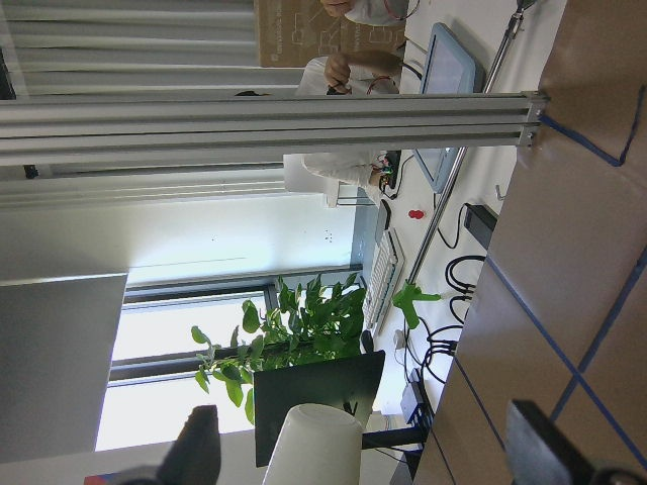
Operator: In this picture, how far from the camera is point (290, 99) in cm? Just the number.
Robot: 52.6
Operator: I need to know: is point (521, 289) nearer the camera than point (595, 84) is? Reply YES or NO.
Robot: NO
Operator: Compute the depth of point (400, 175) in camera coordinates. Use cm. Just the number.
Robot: 128.7
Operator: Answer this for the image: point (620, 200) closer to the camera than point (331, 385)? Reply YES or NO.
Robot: YES
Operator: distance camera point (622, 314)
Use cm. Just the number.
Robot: 49.9
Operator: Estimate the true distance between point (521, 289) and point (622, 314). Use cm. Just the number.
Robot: 17.8
